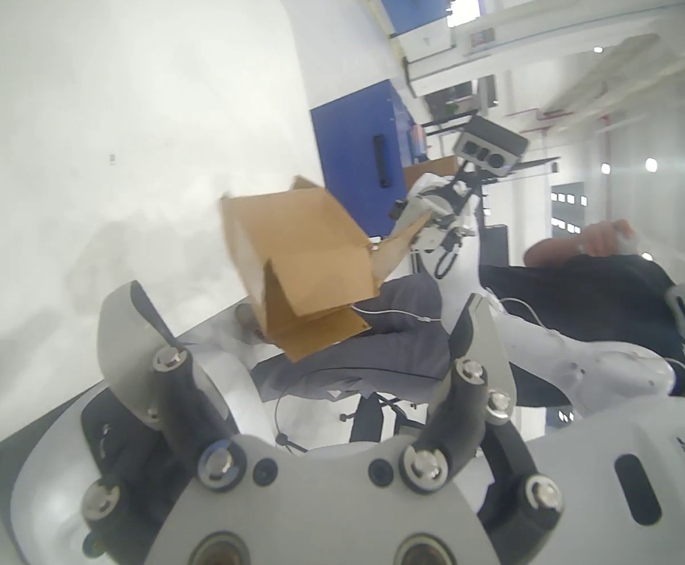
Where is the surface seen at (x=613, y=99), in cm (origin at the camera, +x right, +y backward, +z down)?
(491.9, -466.9, -330.6)

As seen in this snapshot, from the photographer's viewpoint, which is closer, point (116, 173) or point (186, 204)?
point (116, 173)

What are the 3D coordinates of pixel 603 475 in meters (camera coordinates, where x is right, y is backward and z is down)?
(0.260, -0.255, 0.191)

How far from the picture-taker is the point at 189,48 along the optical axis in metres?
0.362

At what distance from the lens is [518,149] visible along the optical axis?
0.904 feet

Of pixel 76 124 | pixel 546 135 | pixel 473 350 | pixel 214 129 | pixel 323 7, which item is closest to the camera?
pixel 473 350

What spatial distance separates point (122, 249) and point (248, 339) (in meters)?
1.075

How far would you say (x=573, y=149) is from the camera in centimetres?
576.7

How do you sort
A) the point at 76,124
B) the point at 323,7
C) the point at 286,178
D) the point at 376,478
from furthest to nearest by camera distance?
1. the point at 323,7
2. the point at 286,178
3. the point at 76,124
4. the point at 376,478

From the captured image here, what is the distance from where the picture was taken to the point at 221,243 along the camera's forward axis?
1.304 feet

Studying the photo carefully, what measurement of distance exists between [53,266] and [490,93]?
7.297 metres

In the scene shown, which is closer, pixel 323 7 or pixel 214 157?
pixel 214 157

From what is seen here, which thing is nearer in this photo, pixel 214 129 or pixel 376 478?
pixel 376 478

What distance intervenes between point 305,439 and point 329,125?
65.81 inches

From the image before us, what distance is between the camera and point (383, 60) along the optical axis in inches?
174.32

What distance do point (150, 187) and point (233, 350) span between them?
1.017 metres

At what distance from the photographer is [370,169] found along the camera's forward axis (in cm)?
76.3

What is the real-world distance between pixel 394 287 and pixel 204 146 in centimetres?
73.8

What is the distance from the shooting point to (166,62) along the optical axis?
0.328 m

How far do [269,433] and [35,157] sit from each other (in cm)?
92.5

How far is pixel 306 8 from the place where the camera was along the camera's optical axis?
220.2cm

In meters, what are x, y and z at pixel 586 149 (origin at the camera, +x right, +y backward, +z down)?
(5.115, -5.616, -2.786)

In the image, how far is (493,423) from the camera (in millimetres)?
82
